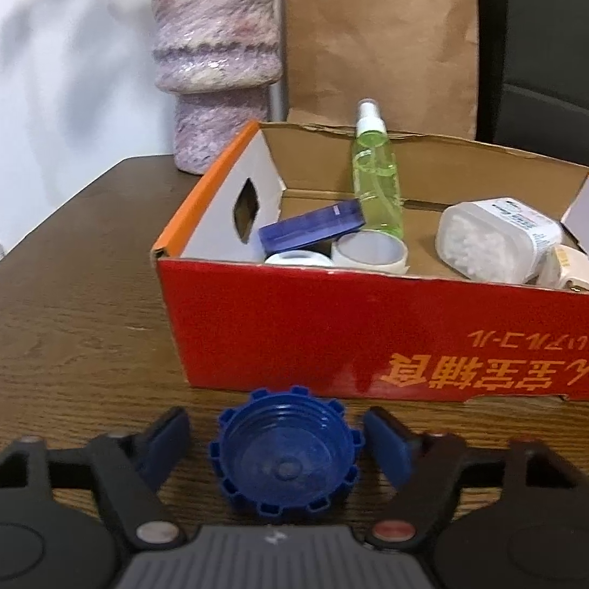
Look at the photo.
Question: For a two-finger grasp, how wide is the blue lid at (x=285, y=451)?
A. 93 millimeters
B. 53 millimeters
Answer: B

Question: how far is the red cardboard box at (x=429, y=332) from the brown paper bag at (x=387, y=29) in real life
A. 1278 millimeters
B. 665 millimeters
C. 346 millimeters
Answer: C

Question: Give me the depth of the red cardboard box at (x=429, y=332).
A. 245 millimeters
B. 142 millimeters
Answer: B

